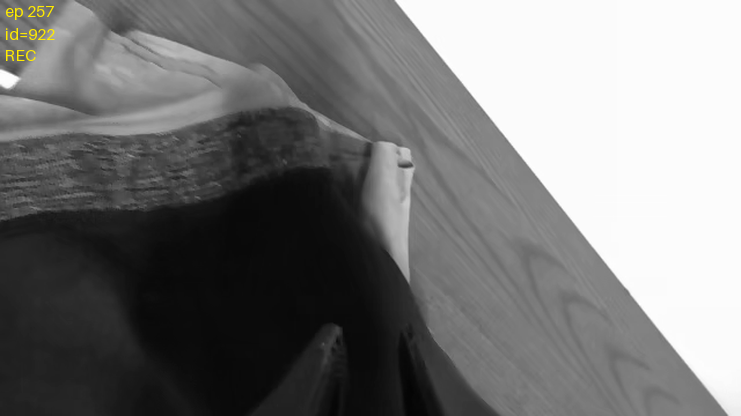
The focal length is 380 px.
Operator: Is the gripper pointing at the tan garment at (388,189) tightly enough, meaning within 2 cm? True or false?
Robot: False.
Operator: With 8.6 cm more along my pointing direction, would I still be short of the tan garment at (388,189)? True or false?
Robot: True.
